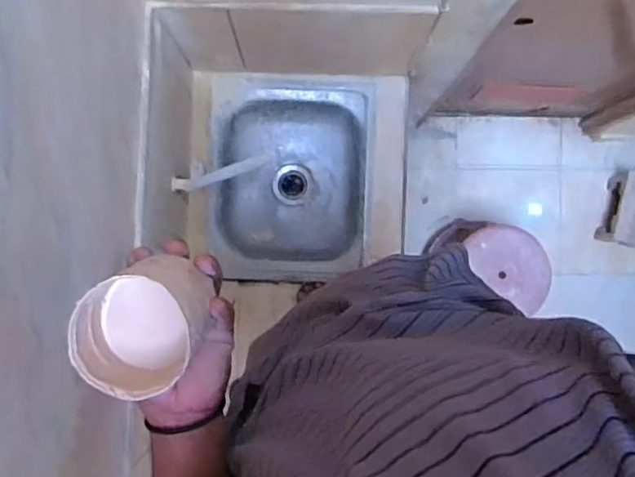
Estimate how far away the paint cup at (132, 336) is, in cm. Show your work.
Opposite edges: (169, 254), (103, 393)
Actual size ~ 11.7 cm
Size in pixels = sqrt((169 - 103)**2 + (393 - 254)**2) = 154 px
Focal length ~ 610 px
Distance from the camera = focal length * actual size / size in pixels = 610 * 11.7 / 154 = 46.3 cm
